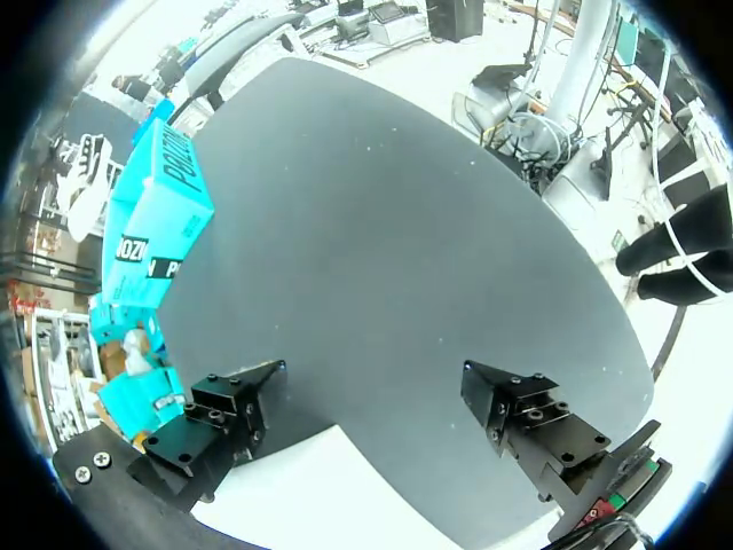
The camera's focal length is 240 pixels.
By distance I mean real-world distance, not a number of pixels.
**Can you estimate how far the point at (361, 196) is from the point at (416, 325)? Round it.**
0.18 m

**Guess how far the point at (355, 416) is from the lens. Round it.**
0.27 m

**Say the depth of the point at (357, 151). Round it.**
0.32 m

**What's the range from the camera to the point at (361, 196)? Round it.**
0.30 m

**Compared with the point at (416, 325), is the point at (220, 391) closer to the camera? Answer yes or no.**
Yes

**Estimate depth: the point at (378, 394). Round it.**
0.26 m

